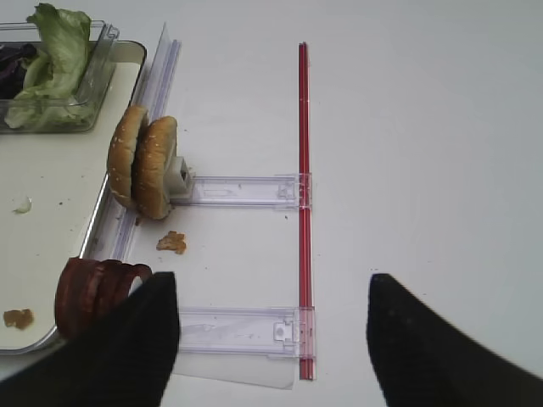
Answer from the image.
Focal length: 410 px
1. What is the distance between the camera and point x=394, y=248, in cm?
34.7 centimetres
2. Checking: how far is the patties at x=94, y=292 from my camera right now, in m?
0.263 metres
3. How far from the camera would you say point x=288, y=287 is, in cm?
33.0 centimetres
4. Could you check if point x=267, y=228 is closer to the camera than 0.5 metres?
yes
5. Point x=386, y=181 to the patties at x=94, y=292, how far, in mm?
260 millimetres
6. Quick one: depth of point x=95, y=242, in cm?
34.5 centimetres
